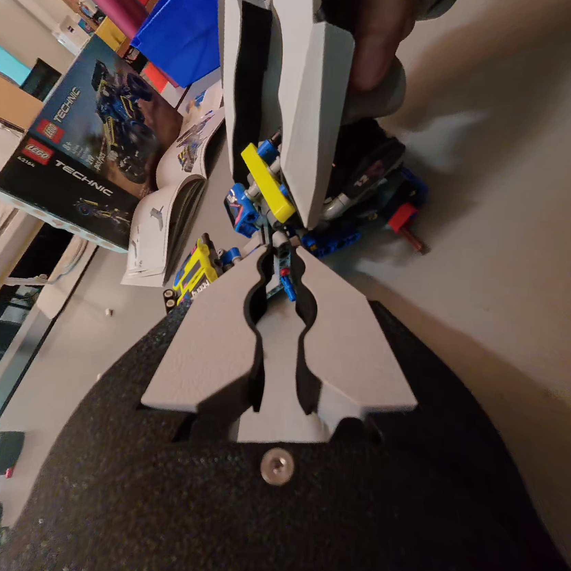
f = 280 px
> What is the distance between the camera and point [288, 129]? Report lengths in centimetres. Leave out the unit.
10.0
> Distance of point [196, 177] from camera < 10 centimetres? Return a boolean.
False
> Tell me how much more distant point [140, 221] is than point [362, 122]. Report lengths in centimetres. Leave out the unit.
20.5
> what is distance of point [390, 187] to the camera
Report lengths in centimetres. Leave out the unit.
13.8
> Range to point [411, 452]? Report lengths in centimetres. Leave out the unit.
5.7
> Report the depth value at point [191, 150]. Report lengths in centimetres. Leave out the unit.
33.0
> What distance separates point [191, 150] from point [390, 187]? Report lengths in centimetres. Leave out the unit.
28.1
